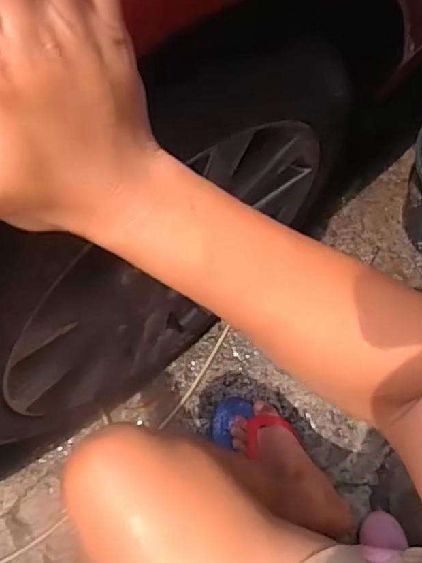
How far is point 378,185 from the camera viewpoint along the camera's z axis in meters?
1.04

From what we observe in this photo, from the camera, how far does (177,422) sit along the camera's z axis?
95.1 cm

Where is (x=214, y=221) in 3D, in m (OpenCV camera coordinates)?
(0.003, -0.031, 0.281)

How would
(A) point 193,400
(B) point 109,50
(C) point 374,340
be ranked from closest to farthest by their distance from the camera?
(B) point 109,50
(C) point 374,340
(A) point 193,400

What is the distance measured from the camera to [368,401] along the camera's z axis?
318 mm

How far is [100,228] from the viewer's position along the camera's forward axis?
0.27 meters

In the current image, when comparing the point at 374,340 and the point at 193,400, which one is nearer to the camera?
the point at 374,340

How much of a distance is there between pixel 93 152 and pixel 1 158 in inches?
1.55

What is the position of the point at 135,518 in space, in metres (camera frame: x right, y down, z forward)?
(-0.068, 0.220, 0.494)

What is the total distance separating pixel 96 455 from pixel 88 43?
1.337 ft

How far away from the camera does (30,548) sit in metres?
0.93

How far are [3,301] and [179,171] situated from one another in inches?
10.46

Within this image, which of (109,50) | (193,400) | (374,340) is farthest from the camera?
(193,400)

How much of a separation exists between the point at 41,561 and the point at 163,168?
876mm

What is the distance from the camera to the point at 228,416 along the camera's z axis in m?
0.94

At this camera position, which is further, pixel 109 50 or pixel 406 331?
pixel 406 331

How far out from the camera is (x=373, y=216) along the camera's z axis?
1.03 m

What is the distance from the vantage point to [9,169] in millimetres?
234

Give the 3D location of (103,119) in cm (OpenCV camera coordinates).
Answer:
(-4.8, -7.3, 24.5)

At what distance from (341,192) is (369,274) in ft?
2.41

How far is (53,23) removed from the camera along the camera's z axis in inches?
8.75

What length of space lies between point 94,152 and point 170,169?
43 millimetres
